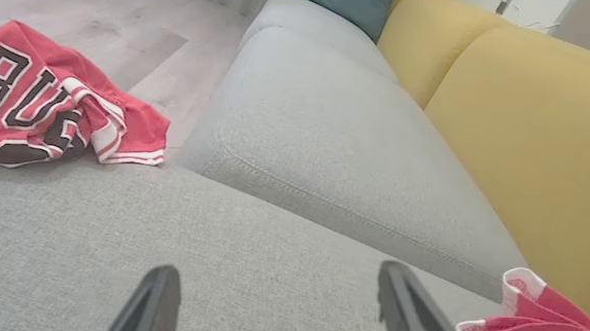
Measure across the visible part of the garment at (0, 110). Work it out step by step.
True span ≈ 9.3 cm
Opposite edges: (0, 27), (1, 165)
Apparent span = sqrt((1 - 0)^2 + (165 - 27)^2) = 138 px
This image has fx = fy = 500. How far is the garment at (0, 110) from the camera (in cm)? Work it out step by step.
Distance from the camera = focal length * true span / apparent span = 500 * 9.3 / 138 = 33.7 cm
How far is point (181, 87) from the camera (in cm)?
176.5
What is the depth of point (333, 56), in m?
1.42
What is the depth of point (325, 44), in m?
1.55
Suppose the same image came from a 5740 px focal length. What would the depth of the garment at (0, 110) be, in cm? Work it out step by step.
Distance from the camera = focal length * true span / apparent span = 5740 * 9.3 / 138 = 386.8 cm
